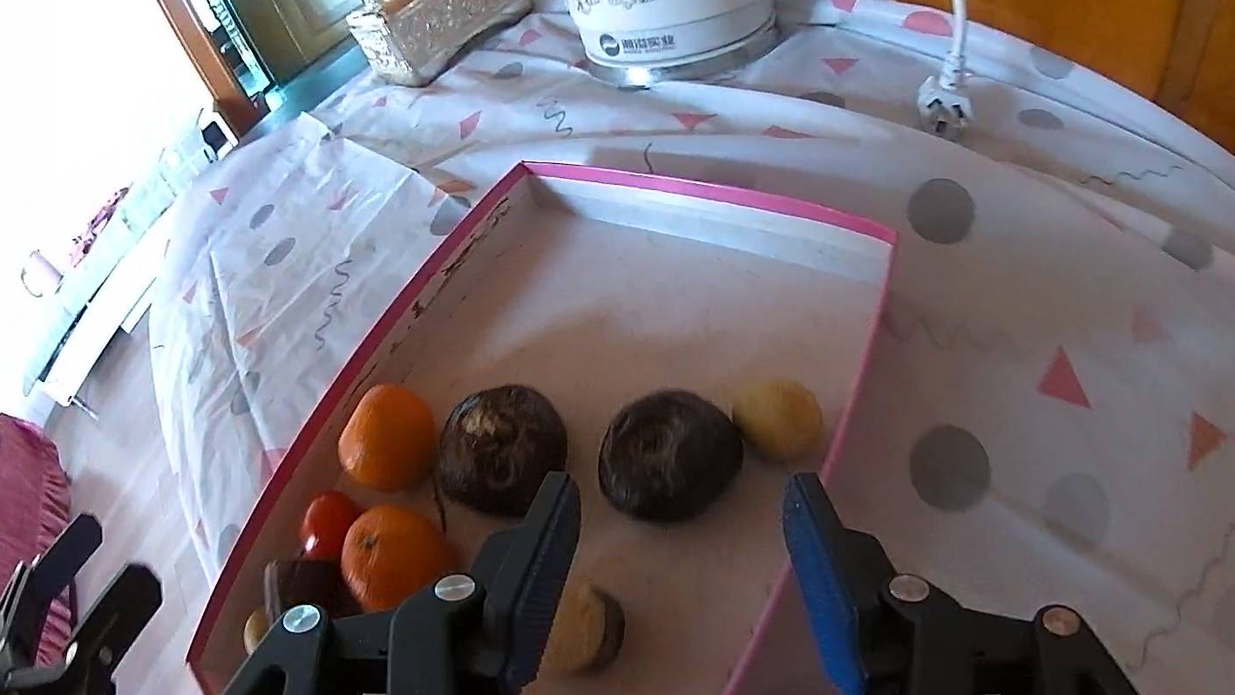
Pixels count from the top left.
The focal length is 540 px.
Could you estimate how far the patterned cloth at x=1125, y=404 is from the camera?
15.9 cm

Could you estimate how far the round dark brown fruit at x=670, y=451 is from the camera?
15.6 cm

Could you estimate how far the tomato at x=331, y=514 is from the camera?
16.1 cm

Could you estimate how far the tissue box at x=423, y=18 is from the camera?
40.6 cm

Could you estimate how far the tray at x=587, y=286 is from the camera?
23.1 cm

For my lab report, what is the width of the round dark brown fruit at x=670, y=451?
4.0 cm

